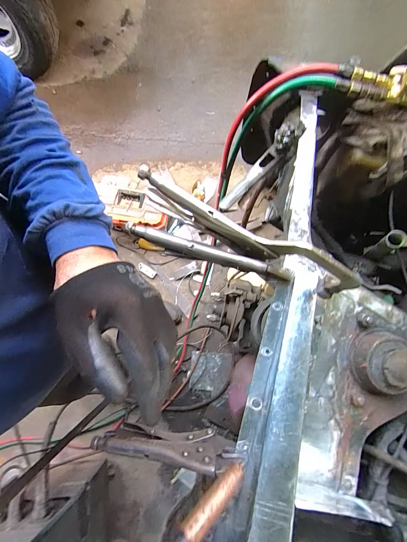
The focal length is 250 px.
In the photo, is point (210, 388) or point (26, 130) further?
point (210, 388)

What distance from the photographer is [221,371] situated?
1274 mm

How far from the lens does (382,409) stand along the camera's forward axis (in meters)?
0.307

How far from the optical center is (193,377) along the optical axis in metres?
1.276

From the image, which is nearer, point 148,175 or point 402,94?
point 148,175

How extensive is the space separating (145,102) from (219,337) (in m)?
1.679

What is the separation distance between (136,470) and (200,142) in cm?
186.2

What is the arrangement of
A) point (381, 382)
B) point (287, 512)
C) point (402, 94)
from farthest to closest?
1. point (402, 94)
2. point (381, 382)
3. point (287, 512)

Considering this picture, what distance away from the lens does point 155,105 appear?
1742 mm

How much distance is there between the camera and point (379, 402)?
0.309m

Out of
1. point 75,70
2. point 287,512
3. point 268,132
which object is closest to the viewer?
point 287,512

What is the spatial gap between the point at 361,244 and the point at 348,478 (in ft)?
2.119

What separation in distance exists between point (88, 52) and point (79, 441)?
2.422 m

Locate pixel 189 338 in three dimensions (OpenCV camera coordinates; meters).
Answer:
(-0.072, 0.354, 1.314)

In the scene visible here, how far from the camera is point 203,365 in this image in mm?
1290

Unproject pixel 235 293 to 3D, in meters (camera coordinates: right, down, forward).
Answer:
(0.108, 0.076, 0.833)

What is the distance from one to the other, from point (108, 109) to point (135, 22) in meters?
0.707

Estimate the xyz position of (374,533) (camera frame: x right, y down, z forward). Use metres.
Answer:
(0.203, 0.312, 0.298)

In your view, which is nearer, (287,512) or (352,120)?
(287,512)

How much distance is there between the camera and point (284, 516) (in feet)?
0.820

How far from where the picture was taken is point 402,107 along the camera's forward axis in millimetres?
405

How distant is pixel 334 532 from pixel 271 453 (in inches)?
6.59

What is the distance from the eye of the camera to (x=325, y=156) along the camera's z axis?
1.832 feet
